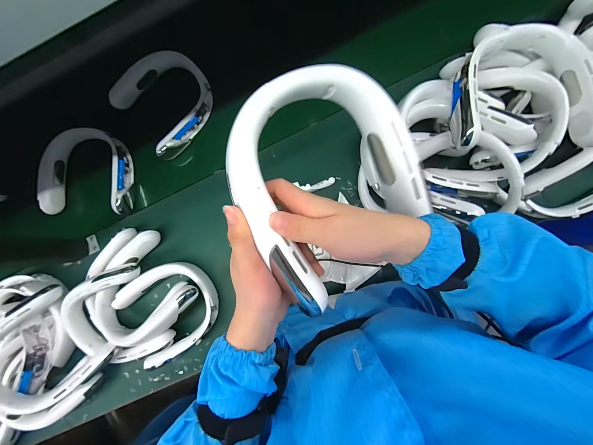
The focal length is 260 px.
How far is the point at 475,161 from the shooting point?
471mm

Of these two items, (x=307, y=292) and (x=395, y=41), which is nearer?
(x=307, y=292)

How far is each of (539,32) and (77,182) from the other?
39.46 inches

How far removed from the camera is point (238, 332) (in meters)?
0.236

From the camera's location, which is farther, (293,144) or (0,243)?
(0,243)

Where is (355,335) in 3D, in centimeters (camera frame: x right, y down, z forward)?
(6.6, 12.7, 29.6)

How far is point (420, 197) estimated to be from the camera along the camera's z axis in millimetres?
274

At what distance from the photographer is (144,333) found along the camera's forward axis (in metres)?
0.510

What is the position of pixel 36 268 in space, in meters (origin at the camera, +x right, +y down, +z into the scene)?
(-0.661, 0.117, 0.668)

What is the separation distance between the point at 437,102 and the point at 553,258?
337mm

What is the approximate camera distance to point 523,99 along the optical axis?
49.3 centimetres

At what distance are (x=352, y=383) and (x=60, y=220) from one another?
776 millimetres

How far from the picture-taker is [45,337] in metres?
0.558

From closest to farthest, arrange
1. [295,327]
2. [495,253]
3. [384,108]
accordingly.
1. [495,253]
2. [384,108]
3. [295,327]

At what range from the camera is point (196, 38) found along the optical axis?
2.416 feet

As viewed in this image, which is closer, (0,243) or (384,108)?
(384,108)

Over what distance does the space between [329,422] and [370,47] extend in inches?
36.42

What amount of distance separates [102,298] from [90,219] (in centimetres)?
25.5

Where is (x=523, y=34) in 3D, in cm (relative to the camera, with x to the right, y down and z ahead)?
(38.4, -31.8, 44.6)

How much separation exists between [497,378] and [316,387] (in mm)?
140

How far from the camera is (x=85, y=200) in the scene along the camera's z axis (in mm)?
689

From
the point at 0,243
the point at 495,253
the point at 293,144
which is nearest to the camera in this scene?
the point at 495,253

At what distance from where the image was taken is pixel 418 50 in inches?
29.28
